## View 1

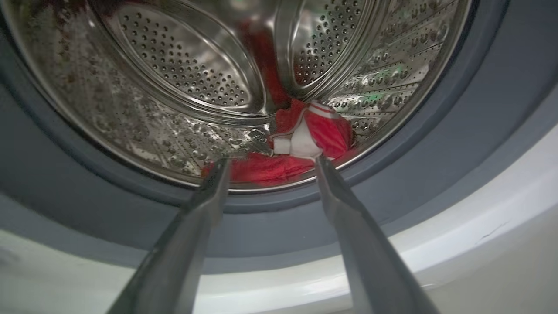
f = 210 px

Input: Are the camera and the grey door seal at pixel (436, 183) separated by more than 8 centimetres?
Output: yes
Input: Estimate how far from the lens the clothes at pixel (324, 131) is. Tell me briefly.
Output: Depth: 31.2 centimetres.
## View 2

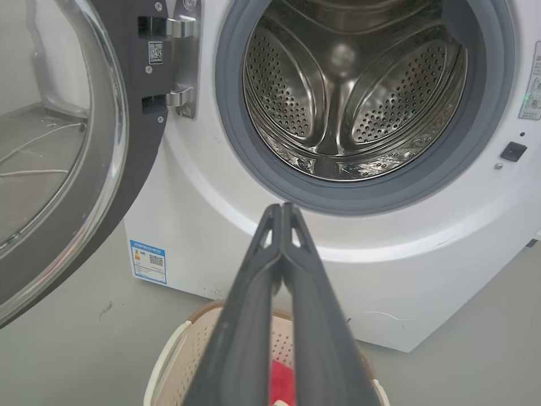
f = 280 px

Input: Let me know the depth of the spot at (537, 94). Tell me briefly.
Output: Close to 27.4 centimetres.
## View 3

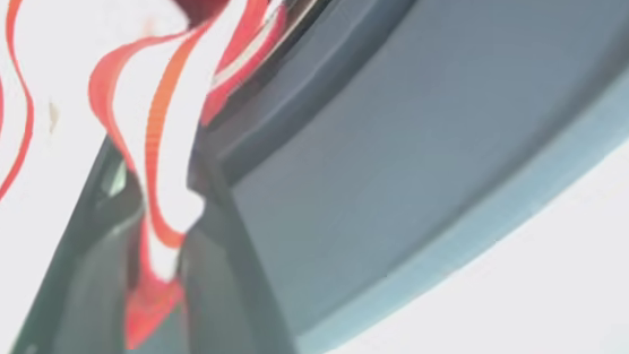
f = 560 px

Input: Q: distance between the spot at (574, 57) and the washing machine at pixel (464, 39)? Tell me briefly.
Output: I'd say 3.0 centimetres.
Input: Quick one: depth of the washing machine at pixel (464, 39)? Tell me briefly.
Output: The washing machine at pixel (464, 39) sits about 16.5 centimetres away.
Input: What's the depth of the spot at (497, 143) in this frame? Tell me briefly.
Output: Approximately 15.9 centimetres.
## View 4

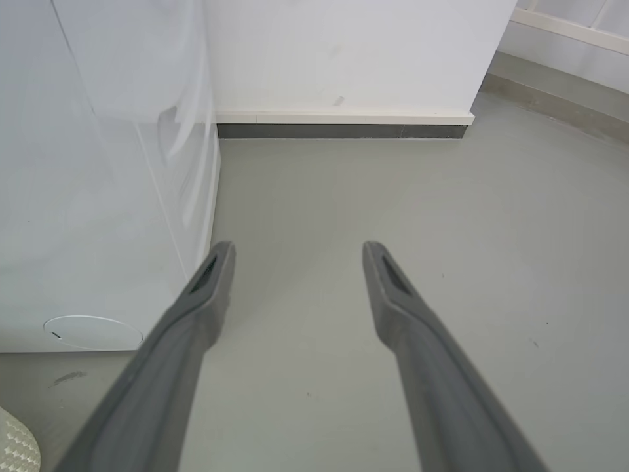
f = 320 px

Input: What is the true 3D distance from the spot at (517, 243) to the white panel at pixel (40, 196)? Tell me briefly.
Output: Looks like 78.1 centimetres.
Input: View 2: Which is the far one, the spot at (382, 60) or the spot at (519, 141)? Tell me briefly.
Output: The spot at (382, 60) is the farther one.
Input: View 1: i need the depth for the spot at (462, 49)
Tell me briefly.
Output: The depth is 14.3 centimetres.
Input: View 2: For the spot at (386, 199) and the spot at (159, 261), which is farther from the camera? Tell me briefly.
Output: The spot at (159, 261) lies farther out.
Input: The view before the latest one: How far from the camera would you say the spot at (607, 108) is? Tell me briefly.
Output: The spot at (607, 108) sits about 14.1 centimetres away.
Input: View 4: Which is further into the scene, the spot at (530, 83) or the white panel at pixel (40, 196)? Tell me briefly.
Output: The spot at (530, 83), I'd say.
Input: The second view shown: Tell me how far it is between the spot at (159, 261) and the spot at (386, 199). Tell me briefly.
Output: Straight line: 42.7 centimetres.
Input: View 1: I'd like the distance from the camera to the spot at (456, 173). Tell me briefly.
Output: Depth: 15.0 centimetres.
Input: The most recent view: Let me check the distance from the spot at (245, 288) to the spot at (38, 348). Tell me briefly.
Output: Around 29.8 centimetres, point to point.
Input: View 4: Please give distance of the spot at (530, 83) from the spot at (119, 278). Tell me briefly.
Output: Straight line: 136.7 centimetres.
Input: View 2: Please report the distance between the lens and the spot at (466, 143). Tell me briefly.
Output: Around 32.2 centimetres.
